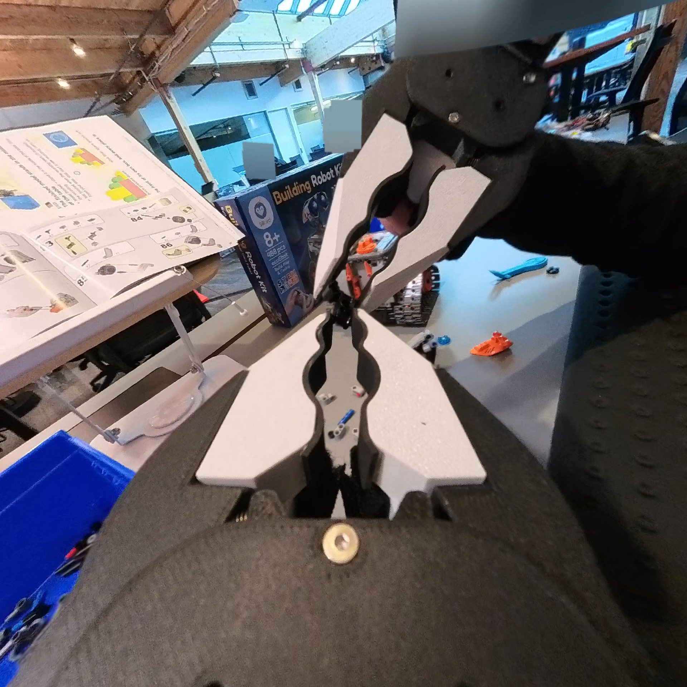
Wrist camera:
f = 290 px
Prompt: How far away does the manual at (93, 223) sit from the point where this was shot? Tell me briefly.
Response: Somewhere near 0.340 meters.

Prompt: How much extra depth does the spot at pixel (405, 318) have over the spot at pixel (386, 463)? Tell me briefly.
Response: Around 0.341 meters, I think.

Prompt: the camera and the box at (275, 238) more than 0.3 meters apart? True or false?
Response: true

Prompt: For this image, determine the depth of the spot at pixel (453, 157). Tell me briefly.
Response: Approximately 0.163 meters.

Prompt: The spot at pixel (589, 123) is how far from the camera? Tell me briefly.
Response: It's 1.576 meters away.

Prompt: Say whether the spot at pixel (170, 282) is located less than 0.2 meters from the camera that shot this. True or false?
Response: false

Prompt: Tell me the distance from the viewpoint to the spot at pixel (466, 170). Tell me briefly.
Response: Depth: 0.149 meters.

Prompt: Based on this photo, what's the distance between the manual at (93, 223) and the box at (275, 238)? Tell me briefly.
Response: They're about 0.224 meters apart.

